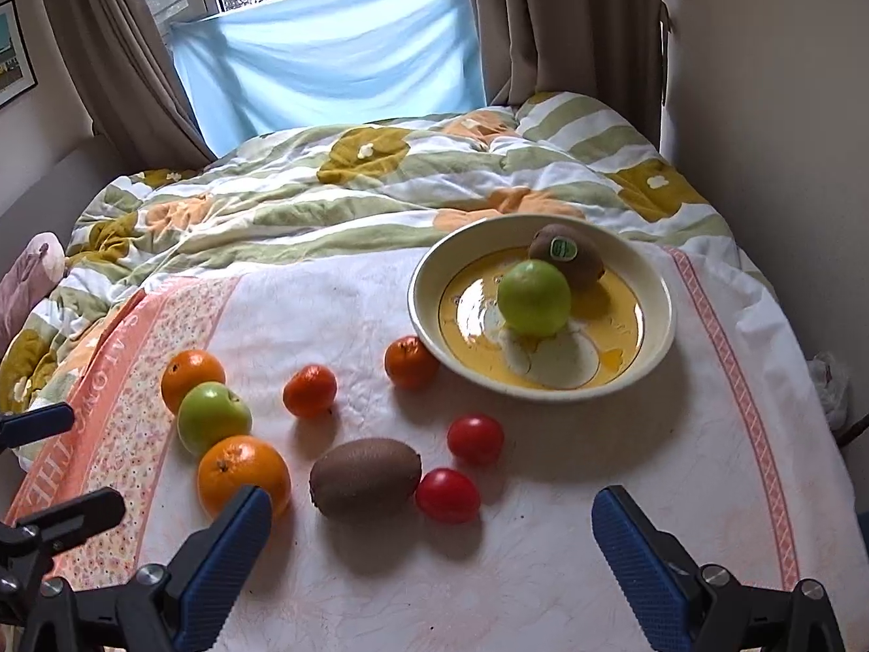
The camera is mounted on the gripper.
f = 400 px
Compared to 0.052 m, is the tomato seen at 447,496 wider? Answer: No
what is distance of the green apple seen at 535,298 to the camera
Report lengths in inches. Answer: 9.9
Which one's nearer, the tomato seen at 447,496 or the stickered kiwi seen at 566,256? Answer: tomato
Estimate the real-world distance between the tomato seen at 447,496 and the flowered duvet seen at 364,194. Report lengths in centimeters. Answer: 75.8
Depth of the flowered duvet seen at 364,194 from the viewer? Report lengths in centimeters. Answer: 79.2
